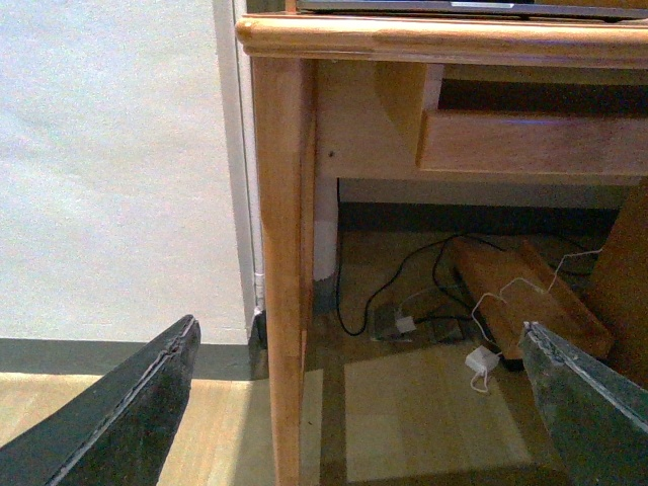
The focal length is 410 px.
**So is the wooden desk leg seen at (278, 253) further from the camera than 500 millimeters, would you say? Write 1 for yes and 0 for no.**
0

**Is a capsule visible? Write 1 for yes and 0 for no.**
0

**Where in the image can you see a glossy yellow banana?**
Not in this picture.

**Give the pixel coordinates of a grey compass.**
Not in frame.

